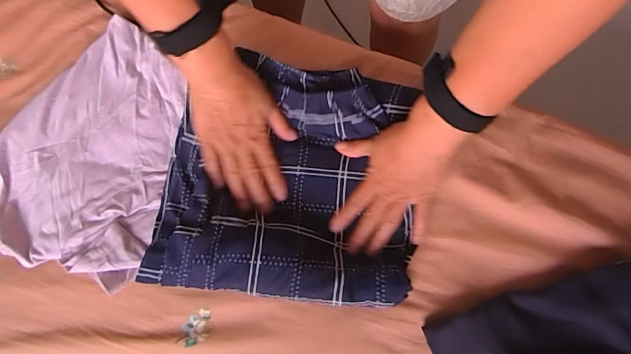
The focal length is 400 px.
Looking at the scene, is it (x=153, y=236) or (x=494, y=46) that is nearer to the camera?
(x=494, y=46)

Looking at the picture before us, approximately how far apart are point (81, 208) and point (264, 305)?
0.23 metres

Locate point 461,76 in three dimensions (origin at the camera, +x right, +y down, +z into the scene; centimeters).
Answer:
(11.1, -7.6, 30.4)

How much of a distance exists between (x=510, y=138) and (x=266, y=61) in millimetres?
299

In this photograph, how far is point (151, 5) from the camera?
0.32m

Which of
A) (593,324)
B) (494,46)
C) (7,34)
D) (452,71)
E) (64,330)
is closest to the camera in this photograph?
(494,46)

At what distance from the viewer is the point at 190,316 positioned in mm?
442

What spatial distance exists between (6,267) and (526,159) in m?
0.61

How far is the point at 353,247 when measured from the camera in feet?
1.46

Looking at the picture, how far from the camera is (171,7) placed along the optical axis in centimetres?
32.5

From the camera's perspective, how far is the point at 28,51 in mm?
507

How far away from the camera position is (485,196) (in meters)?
0.45

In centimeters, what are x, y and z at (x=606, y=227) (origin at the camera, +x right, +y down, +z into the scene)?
(32.0, 5.6, 44.0)

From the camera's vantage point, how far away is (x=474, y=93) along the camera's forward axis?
30.1cm

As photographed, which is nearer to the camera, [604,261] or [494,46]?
[494,46]

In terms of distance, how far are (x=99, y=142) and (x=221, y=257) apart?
8.25 inches

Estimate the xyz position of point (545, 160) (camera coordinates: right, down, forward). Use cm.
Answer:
(26.9, -2.0, 46.7)

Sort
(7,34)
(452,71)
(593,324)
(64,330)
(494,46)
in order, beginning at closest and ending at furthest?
(494,46)
(452,71)
(593,324)
(64,330)
(7,34)

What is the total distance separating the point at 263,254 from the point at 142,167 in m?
0.19

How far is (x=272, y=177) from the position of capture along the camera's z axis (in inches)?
17.56

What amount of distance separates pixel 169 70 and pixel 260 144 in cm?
14.7

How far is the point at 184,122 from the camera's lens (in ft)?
1.50

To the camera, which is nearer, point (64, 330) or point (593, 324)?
point (593, 324)
